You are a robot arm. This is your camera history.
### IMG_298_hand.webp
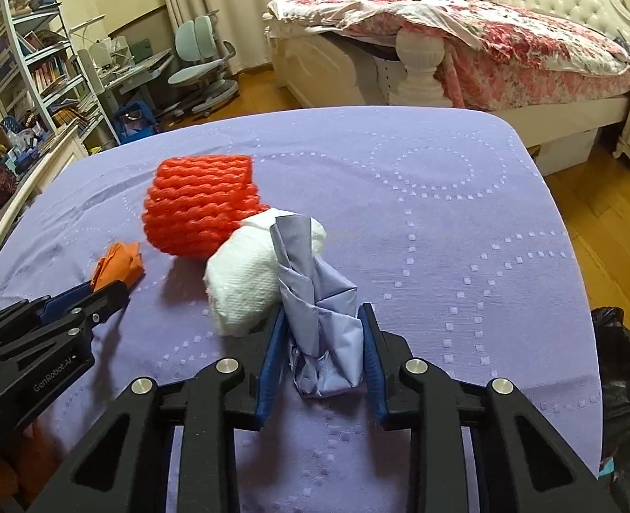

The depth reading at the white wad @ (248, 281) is 11.3 cm.
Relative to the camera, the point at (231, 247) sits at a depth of 12.4 cm.
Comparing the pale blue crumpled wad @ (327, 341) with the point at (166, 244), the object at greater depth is the point at (166, 244).
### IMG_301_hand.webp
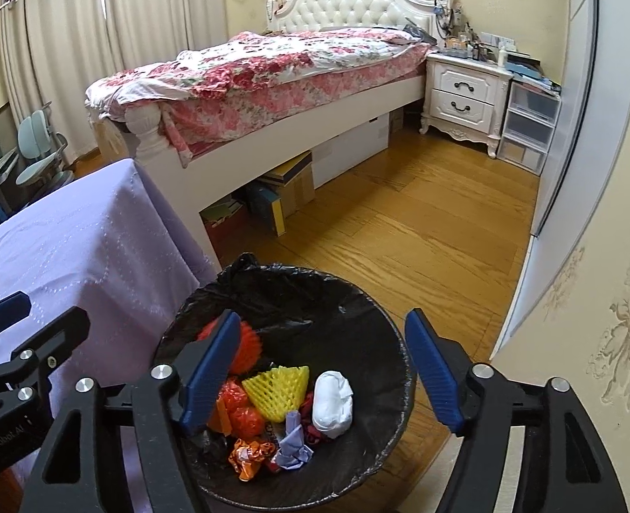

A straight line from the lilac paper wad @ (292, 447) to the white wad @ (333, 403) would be 6.6 cm long.
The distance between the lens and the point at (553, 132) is 108.4 cm.
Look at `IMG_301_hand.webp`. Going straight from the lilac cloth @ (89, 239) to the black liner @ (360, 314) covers 29.0 cm.
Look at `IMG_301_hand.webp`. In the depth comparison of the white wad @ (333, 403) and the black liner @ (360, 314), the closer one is the white wad.
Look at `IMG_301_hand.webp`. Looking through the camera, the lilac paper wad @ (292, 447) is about 25.0 cm away.
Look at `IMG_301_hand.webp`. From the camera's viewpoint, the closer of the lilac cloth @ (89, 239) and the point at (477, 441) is the point at (477, 441).
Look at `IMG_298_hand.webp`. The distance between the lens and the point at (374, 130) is 22.6 cm.
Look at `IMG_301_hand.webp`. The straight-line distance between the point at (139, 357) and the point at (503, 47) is 213.5 cm.
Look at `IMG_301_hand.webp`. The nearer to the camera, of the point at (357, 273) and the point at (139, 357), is the point at (139, 357).
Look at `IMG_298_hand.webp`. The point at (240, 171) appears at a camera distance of 14.9 cm.
